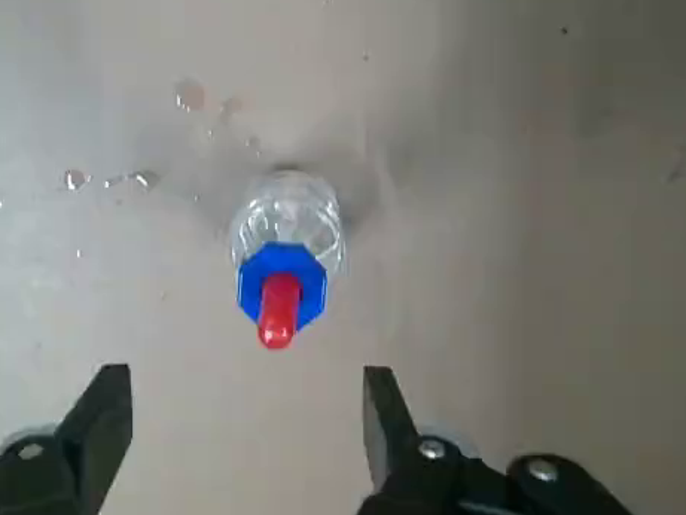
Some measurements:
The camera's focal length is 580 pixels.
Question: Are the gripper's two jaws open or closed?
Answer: Open

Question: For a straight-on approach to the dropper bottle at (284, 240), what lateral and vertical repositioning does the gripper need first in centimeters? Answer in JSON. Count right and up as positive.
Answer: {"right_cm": 1.0, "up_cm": 2.0}

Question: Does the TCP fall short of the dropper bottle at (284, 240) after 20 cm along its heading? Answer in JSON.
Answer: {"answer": false}

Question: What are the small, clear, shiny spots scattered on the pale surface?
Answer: Drops of liquid

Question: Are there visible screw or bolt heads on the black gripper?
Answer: Yes, there are

